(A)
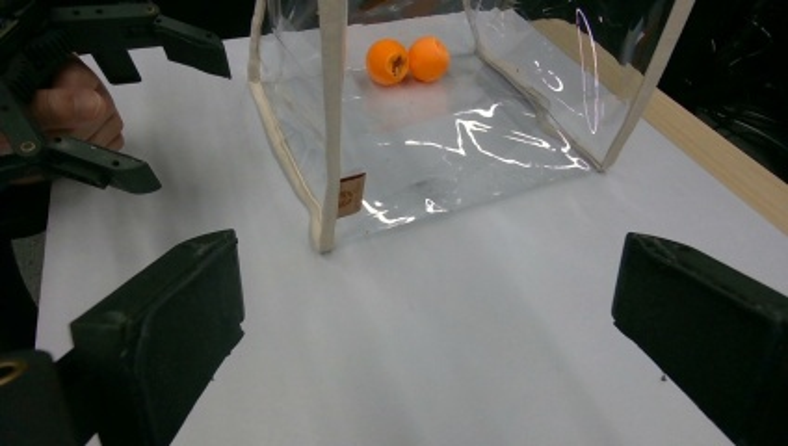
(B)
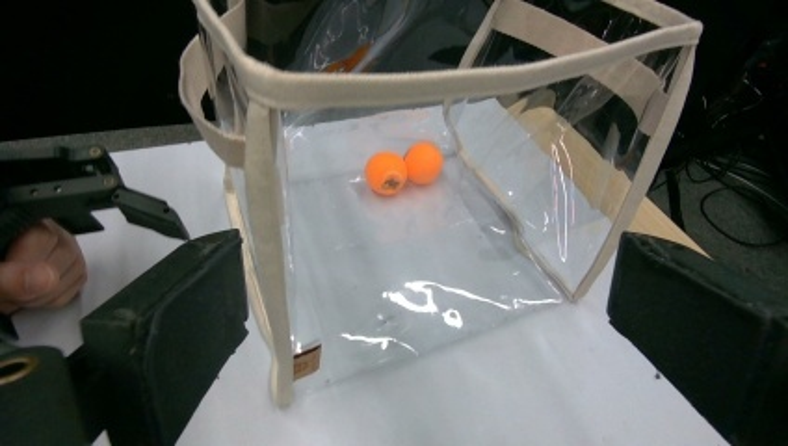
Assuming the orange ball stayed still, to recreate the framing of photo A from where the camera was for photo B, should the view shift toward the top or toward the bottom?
toward the bottom
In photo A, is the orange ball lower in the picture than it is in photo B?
no
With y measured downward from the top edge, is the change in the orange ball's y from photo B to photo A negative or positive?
negative
